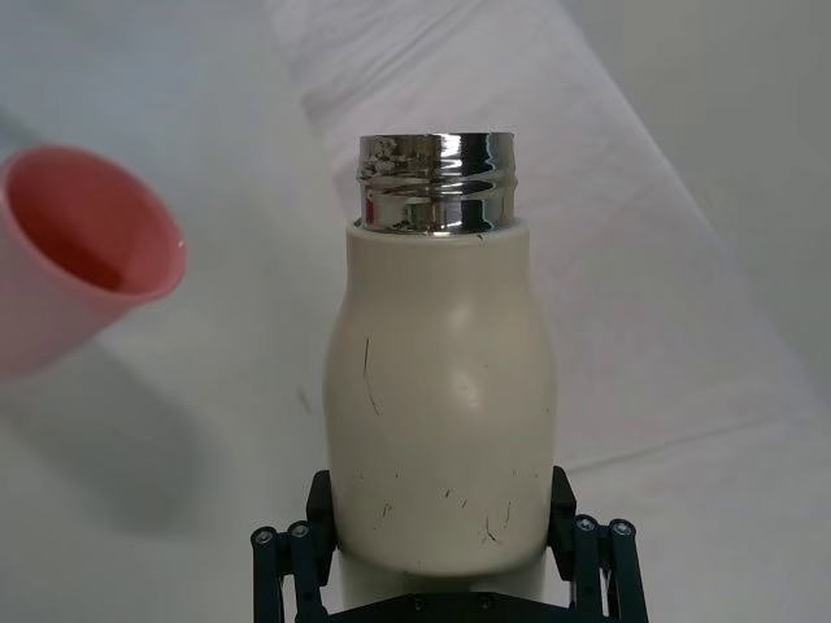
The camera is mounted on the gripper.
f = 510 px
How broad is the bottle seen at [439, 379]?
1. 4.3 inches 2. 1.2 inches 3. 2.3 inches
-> 3
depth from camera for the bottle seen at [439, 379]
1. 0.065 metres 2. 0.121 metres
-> 2
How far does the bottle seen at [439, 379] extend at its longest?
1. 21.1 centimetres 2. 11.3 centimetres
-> 2
